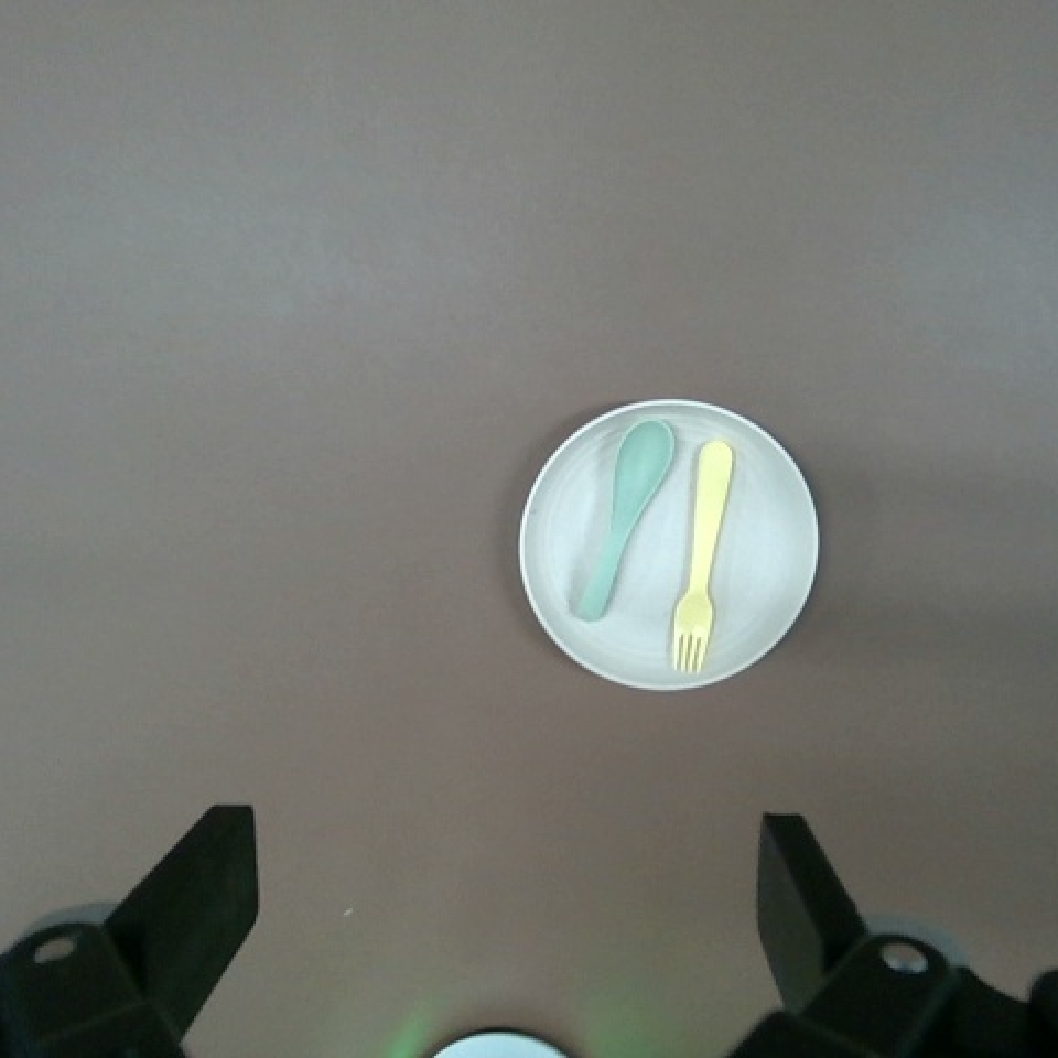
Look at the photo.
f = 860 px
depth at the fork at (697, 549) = 587 millimetres
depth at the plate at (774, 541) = 588 millimetres
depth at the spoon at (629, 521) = 583 millimetres
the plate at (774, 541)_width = 203 millimetres
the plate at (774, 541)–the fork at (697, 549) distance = 54 millimetres
